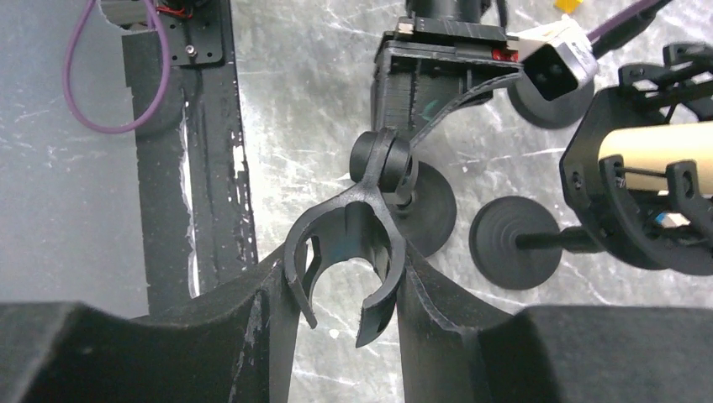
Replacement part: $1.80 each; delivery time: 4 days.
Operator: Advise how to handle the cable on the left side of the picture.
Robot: Avoid snagging or pulling it.
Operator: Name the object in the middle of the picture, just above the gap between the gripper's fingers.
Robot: An open, C-shaped black clip
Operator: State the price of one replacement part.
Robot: $1.80
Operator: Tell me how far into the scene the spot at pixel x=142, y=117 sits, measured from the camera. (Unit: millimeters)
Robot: Approximately 406 millimeters.
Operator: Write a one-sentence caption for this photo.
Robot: A robot's wrist camera looks down at dark mechanical parts on a scuffed grey surface.
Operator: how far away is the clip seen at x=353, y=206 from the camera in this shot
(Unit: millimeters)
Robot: Approximately 117 millimeters.
